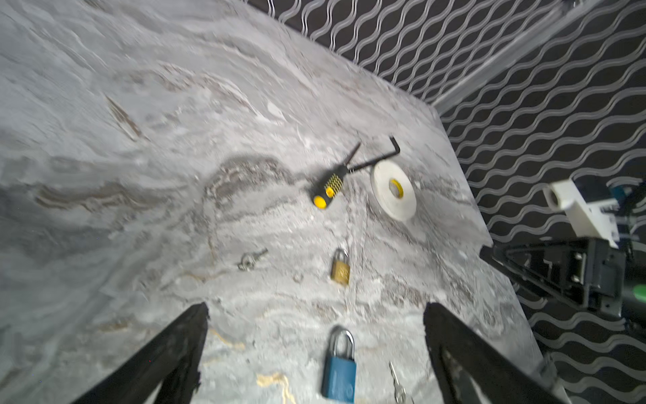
1. After a horizontal flip of this photo, the gripper would be on which side of the white tape roll: right or left?
Right
2. From the camera's view, which way would the white tape roll have to be slid to move it toward the gripper, right or left?
Left
